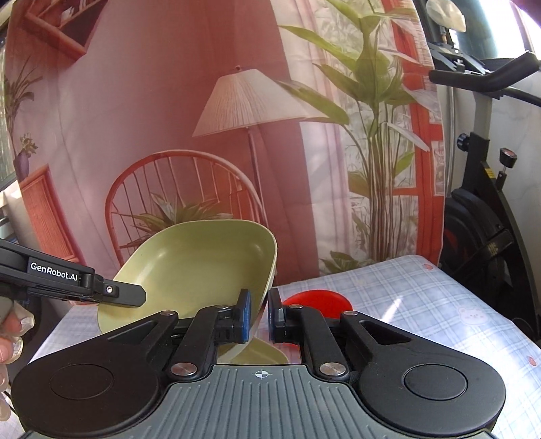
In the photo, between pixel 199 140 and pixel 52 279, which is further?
pixel 199 140

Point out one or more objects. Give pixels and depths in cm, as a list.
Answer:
- plate (200, 267): 20.4 cm

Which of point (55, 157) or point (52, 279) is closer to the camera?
point (52, 279)

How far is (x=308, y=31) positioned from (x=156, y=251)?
52.5 cm

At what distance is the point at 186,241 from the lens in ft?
0.718

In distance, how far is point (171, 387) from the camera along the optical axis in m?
0.049

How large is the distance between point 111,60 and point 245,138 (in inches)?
15.25

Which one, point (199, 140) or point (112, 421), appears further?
point (199, 140)

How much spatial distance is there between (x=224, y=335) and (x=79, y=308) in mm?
712

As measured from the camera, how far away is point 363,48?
1.354ft

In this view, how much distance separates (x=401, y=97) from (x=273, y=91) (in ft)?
1.000

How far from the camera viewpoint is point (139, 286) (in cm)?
18.1

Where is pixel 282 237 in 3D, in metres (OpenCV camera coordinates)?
(0.055, 0.004, 0.612)

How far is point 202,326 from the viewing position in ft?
0.264

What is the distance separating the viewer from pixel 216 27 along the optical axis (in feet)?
1.285

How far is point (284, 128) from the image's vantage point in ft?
1.624

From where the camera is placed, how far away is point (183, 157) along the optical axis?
0.513 m

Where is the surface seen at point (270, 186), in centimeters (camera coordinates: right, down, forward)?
(2.3, -10.8, 55.1)
